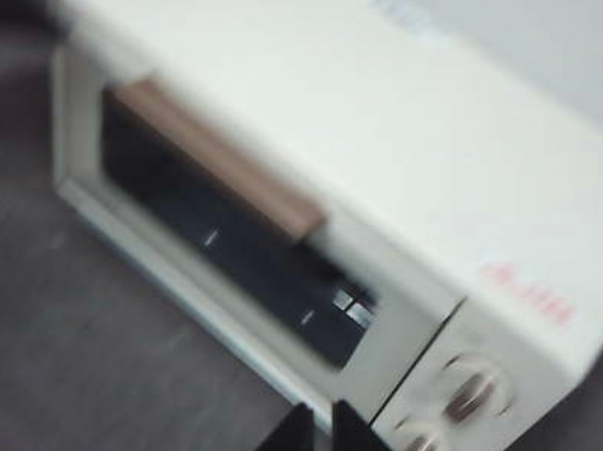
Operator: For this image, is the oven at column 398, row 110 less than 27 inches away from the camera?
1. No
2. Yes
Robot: 2
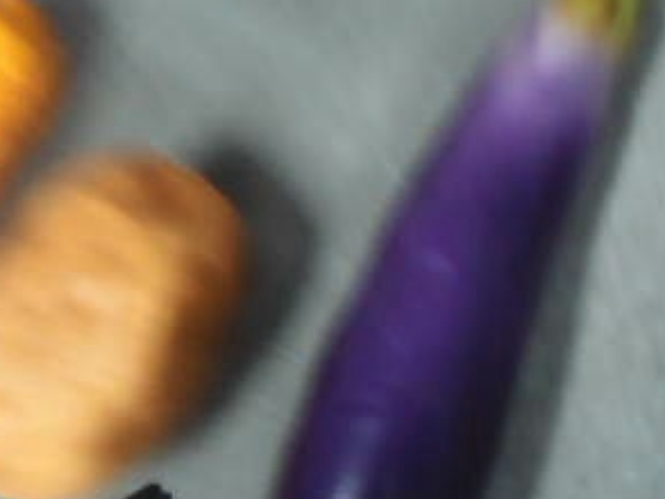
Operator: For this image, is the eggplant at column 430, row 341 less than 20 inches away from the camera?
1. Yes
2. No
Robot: 1
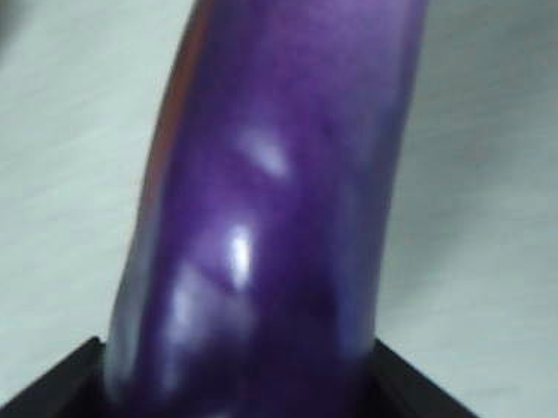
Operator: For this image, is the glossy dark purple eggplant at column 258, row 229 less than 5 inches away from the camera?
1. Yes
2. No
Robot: 1
